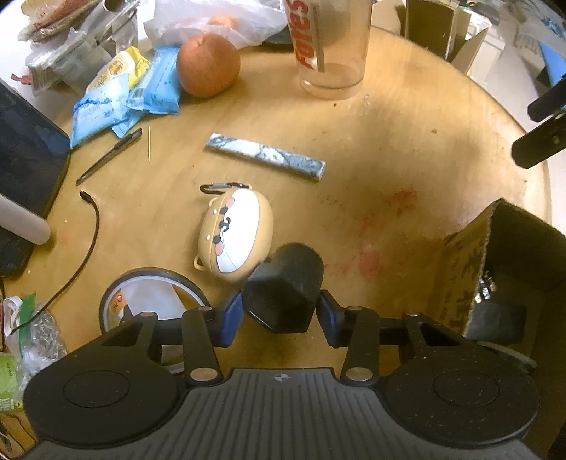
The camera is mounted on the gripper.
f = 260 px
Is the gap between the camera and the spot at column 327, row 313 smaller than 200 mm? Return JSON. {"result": true}
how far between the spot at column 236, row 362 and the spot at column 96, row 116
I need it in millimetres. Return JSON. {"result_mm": 368}
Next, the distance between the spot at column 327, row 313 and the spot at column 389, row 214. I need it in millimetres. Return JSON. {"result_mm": 124}
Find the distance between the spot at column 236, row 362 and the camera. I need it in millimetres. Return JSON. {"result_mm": 185}
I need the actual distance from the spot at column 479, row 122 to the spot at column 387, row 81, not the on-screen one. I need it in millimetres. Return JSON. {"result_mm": 121}
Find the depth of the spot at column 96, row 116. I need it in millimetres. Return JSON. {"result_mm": 280}
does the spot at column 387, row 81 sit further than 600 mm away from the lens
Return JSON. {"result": false}
